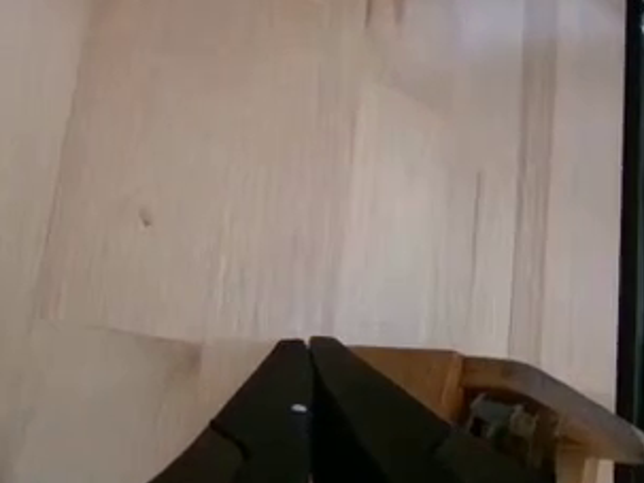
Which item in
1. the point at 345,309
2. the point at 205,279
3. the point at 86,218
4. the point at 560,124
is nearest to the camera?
the point at 86,218

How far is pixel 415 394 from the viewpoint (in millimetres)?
176

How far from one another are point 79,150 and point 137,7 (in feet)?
0.138

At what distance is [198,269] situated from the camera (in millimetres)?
181

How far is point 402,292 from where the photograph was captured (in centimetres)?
23.8

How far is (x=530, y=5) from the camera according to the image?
31.0 centimetres

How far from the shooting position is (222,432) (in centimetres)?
7.1

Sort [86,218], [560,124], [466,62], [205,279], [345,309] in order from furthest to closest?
[560,124]
[466,62]
[345,309]
[205,279]
[86,218]

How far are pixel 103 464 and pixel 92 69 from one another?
0.096 metres

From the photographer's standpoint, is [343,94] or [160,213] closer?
[160,213]

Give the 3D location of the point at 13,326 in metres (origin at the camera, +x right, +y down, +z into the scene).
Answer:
(-0.068, 0.019, 0.144)

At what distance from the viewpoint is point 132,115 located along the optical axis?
0.557 feet

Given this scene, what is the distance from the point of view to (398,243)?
23.8 centimetres

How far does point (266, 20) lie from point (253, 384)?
145 millimetres

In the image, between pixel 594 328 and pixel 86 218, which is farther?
pixel 594 328

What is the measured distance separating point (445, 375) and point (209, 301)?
0.063 meters

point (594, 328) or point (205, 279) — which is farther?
point (594, 328)

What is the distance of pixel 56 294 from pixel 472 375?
0.335ft

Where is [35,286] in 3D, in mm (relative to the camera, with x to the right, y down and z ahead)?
(-65, 10, 149)

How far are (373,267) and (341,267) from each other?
0.015m

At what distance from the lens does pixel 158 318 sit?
0.560 ft

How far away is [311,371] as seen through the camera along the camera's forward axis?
0.091 metres

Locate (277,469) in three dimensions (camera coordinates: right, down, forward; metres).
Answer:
(-0.004, 0.021, 0.065)
